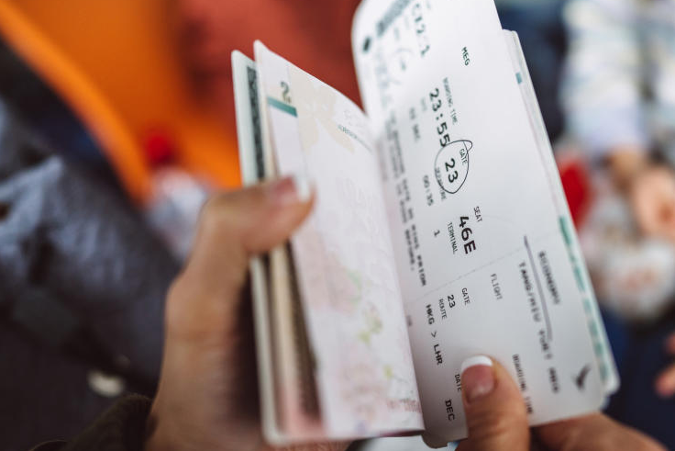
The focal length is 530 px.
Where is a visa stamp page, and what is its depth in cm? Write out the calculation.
Position in the image: (343, 256)
Edge pixels: (299, 69), (381, 433)
Size in pixels = √((381 - 299)² + (433 - 69)²) = 373 px
True size ≈ 12.3 cm
Depth = focal length × true size / size in pixels = 530 × 12.3 / 373 = 17.5 cm
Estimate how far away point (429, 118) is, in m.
0.199
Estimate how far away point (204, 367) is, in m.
0.176
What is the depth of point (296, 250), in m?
0.159
